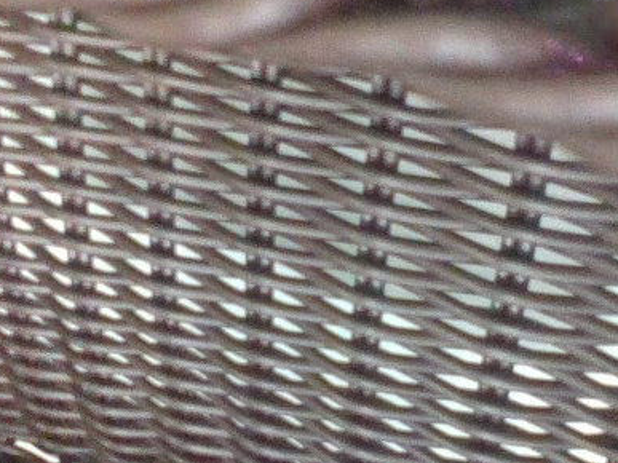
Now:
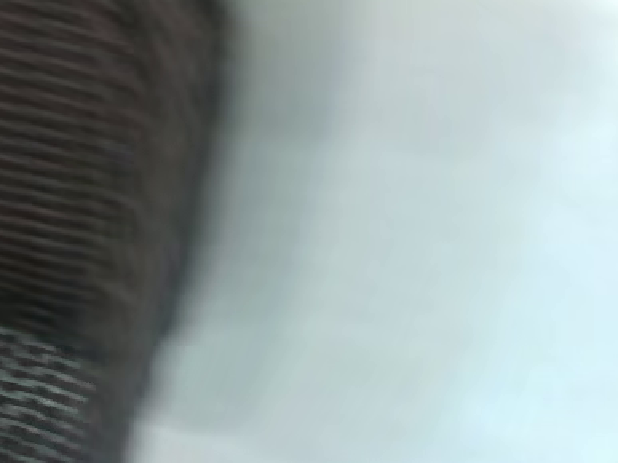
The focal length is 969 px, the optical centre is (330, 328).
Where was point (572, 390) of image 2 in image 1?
out of view
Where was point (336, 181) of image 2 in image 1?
out of view
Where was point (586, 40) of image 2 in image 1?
out of view
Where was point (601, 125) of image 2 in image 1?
out of view
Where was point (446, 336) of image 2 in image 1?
out of view
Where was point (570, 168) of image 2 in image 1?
out of view
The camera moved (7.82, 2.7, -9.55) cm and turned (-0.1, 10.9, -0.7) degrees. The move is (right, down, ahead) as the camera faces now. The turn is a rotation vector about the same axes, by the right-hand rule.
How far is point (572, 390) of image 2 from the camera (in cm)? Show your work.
Same point in image 1: out of view, so can't triangulate
Depth by eye ≈ 30.6 cm
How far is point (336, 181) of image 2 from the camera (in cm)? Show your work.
Same point in image 1: out of view, so can't triangulate
Depth by eye ≈ 30.7 cm
